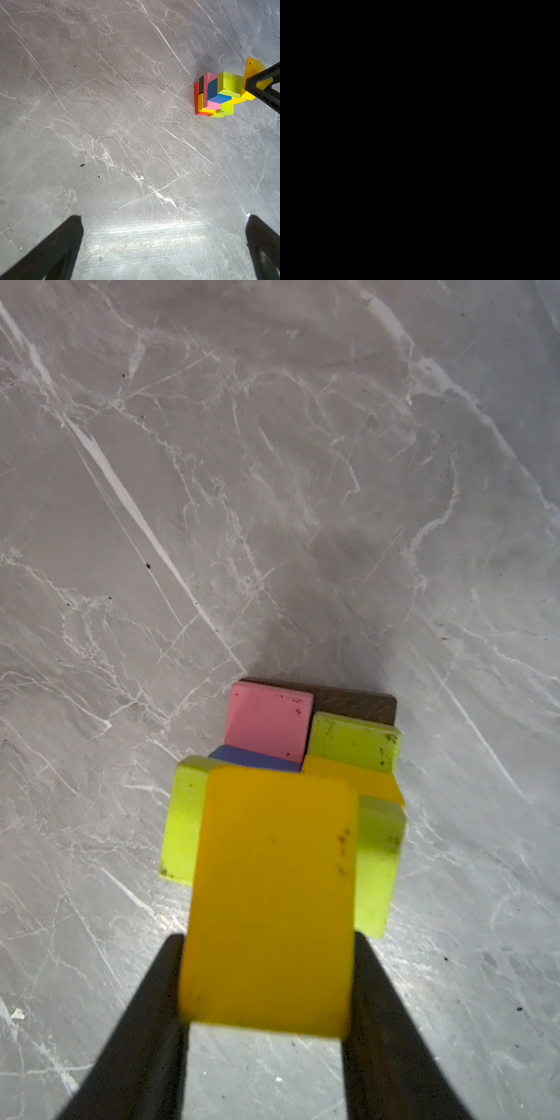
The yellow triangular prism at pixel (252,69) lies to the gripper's right.
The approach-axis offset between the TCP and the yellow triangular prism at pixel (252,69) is 193 mm.
